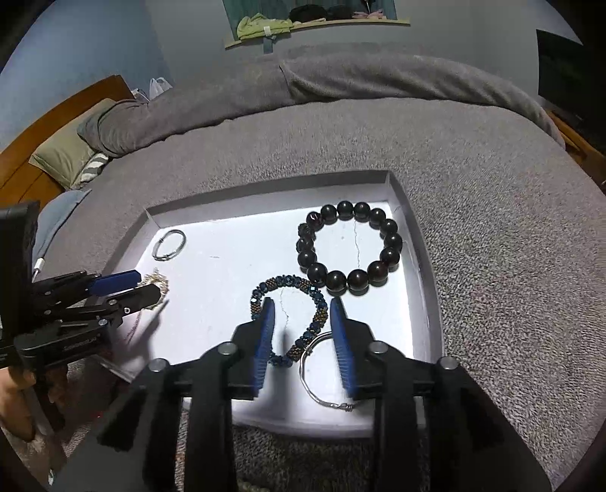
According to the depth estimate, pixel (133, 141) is 69.3 cm from the camera.
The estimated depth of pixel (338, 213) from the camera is 19.8 cm.
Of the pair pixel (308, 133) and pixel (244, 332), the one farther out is pixel (308, 133).
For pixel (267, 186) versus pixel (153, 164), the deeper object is pixel (153, 164).
